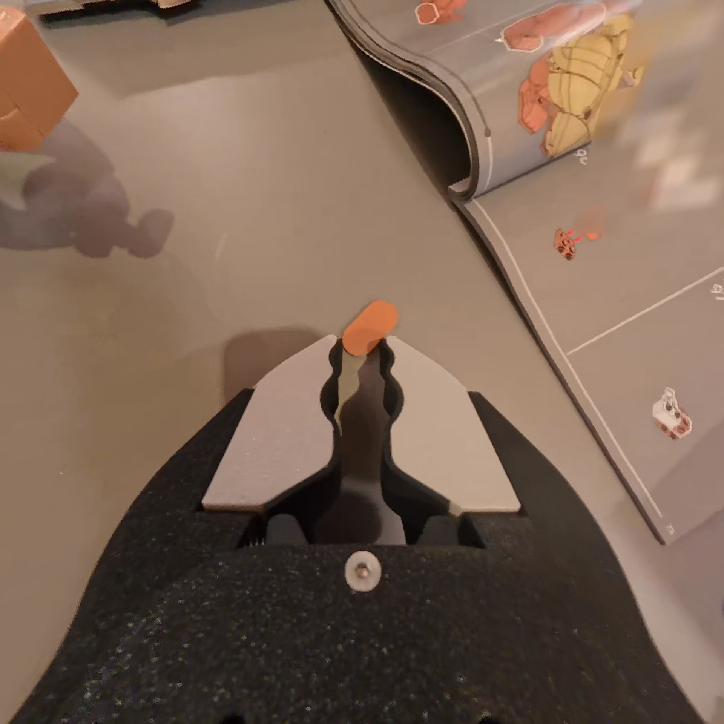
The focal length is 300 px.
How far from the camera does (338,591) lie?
4.7 centimetres

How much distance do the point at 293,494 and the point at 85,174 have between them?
0.653 ft

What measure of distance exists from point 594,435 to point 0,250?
30.0cm

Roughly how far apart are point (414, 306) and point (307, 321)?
5.3 cm

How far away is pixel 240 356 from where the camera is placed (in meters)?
0.145

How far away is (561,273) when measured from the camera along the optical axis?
15.1 centimetres

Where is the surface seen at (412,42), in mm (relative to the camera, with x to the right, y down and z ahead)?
(25, -159, 152)

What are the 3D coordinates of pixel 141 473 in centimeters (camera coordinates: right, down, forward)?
(-9.8, 5.0, 13.5)

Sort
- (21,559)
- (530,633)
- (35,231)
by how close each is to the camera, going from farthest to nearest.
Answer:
(35,231) > (21,559) > (530,633)

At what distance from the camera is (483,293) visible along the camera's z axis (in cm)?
15.4

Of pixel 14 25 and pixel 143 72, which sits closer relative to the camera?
pixel 14 25

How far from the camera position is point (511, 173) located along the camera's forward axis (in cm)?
14.4

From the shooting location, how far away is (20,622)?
12.5cm

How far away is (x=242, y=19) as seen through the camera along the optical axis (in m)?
0.173

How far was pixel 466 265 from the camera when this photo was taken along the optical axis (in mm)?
156

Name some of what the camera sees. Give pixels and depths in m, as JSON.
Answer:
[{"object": "open grey instruction booklet", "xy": [587, 274], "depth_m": 0.152}]

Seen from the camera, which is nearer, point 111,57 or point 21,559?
point 21,559

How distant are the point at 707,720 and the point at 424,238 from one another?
0.246 m
